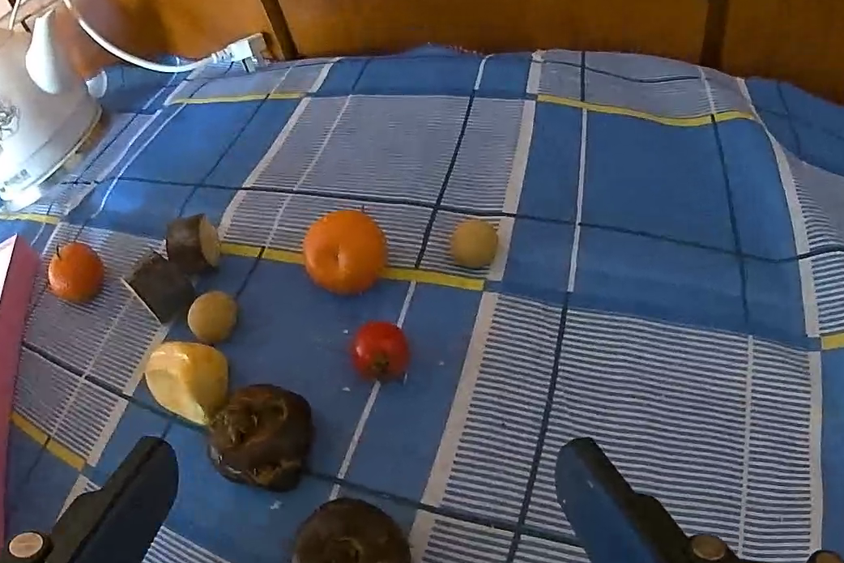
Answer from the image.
Assuming grippers parked at each side edge of the image and the closer one picks things up, will the left gripper pick up the cut dark stub?
Yes
Would taping a card over the right half of the image leave the cut dark stub mostly uncovered?
Yes
